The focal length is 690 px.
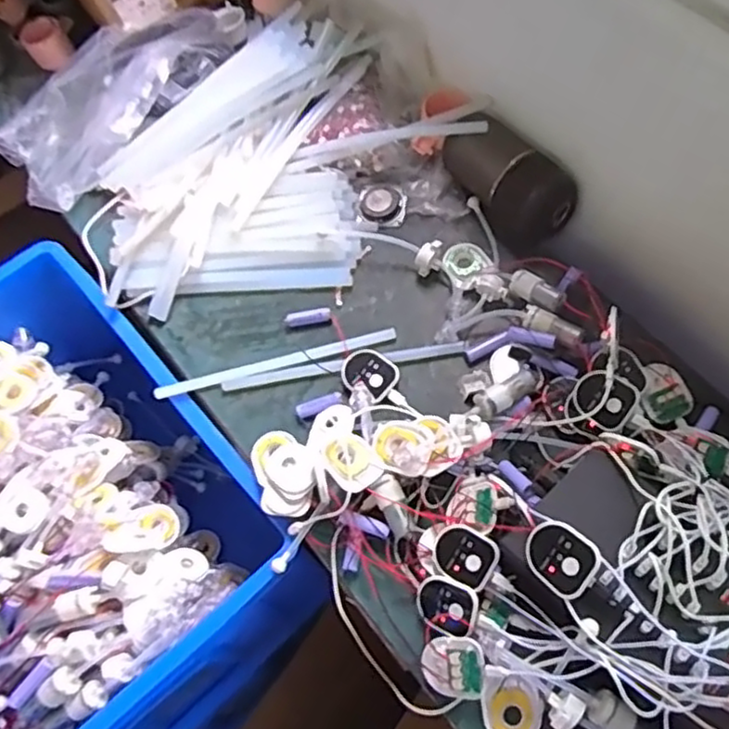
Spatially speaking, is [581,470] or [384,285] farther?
[384,285]

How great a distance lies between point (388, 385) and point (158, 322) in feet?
0.935

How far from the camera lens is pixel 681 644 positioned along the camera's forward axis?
1.536 ft

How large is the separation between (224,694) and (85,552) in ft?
0.901

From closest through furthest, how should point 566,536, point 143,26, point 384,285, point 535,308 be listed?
point 566,536
point 535,308
point 384,285
point 143,26

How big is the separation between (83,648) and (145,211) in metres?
0.475

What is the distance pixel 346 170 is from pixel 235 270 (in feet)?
0.577

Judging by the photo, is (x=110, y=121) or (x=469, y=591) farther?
(x=110, y=121)

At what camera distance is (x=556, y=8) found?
648 millimetres

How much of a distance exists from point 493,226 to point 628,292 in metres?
0.171

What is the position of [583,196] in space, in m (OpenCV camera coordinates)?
(0.242, -0.184, 0.742)

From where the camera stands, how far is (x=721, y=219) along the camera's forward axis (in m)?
0.674

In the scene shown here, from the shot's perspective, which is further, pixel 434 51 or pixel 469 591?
pixel 434 51

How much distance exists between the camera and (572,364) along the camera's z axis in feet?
2.220

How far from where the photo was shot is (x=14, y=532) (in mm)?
727

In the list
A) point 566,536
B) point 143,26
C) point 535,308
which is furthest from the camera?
point 143,26

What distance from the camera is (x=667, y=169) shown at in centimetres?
68.3

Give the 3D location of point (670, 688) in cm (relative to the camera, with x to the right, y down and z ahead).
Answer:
(21.9, 23.2, 46.2)

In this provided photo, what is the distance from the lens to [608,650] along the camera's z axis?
1.603 ft

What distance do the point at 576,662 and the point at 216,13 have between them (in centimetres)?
92.2

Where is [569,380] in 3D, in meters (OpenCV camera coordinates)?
(0.203, 0.016, 0.660)

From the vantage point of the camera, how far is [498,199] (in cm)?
74.4

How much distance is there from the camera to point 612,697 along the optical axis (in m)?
0.506
